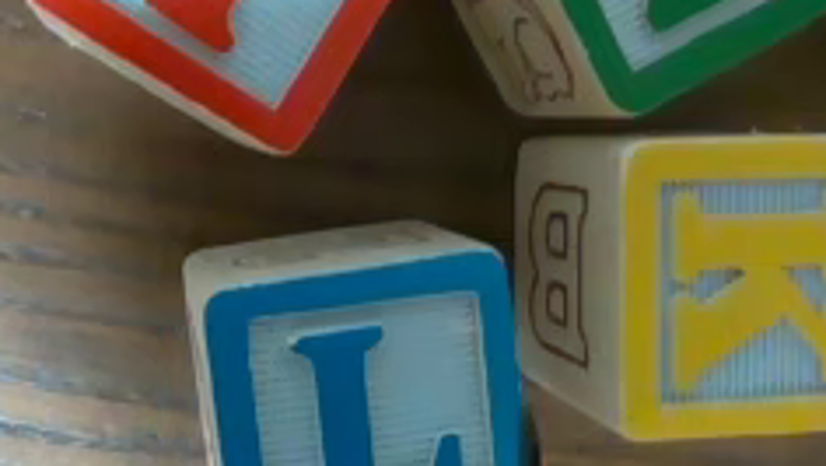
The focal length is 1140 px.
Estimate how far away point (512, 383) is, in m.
0.11
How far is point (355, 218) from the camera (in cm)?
14.0
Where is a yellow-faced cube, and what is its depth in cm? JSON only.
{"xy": [708, 243], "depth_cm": 11.4}
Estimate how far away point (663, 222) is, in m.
0.11
